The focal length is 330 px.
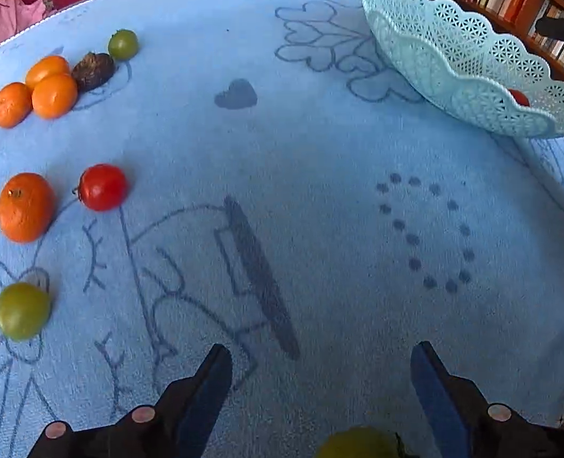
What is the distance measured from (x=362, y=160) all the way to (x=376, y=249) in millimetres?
60

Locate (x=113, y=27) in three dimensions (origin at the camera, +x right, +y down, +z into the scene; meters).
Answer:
(-0.201, -0.235, 0.290)

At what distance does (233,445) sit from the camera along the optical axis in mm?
112

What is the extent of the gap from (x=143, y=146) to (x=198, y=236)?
79mm

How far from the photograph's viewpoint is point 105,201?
157mm

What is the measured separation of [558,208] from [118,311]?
0.30m

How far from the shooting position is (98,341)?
0.428 feet

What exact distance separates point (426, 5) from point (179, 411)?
0.38 metres

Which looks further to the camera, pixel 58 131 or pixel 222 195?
pixel 58 131

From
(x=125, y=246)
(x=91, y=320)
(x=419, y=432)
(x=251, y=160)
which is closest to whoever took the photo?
(x=419, y=432)

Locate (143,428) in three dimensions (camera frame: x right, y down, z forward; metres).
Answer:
(-0.036, 0.048, 0.065)

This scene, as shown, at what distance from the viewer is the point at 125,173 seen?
0.18 meters

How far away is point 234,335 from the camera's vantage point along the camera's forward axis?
13.7 cm

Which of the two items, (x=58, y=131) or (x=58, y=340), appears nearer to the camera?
(x=58, y=340)

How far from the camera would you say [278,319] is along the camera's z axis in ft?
0.47

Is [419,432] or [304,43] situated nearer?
[419,432]

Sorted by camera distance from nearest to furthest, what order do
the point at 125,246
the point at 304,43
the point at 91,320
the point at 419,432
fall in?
the point at 419,432
the point at 91,320
the point at 125,246
the point at 304,43

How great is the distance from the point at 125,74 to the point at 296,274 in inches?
8.88

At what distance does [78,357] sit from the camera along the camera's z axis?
12.5 centimetres

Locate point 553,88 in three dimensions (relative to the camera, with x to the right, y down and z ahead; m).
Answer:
(0.255, -0.149, 0.216)

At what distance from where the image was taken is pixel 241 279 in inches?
5.94

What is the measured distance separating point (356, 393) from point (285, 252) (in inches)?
2.92

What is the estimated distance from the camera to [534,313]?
5.58 inches
